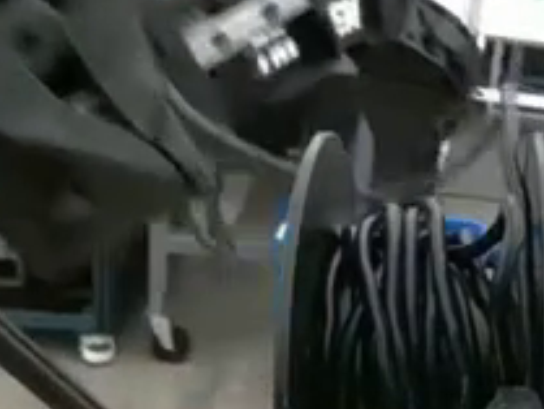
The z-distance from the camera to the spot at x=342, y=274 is 124 mm.
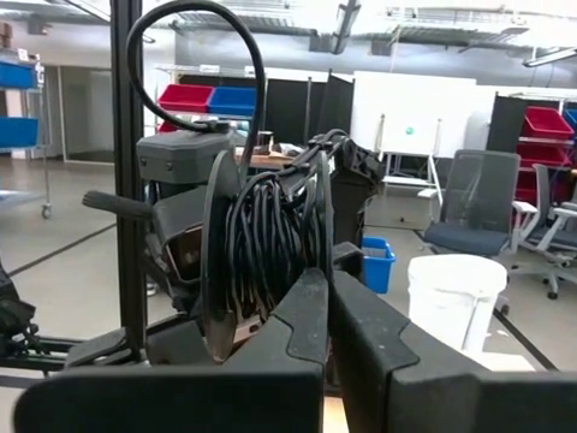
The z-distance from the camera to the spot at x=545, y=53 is 5207 mm.
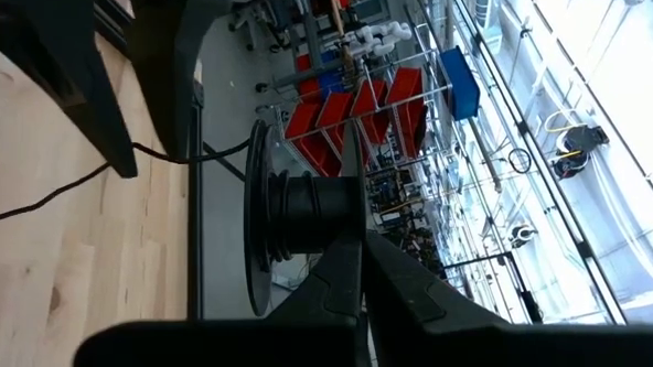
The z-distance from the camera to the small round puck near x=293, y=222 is 121 mm.
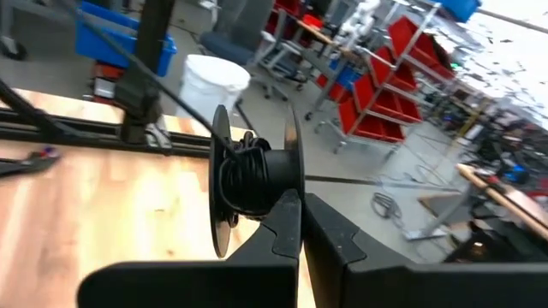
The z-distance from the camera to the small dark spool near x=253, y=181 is 120 mm.
